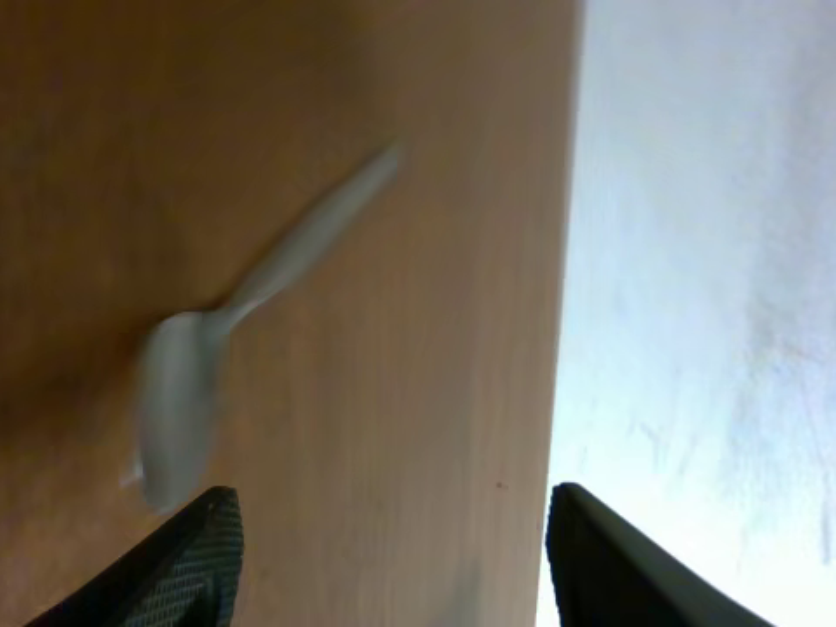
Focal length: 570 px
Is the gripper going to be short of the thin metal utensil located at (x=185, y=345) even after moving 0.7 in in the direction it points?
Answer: yep
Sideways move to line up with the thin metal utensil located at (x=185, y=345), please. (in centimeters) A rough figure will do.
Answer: left 5 cm
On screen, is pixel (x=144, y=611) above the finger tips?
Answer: nope
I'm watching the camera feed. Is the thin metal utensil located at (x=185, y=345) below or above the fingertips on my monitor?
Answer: above
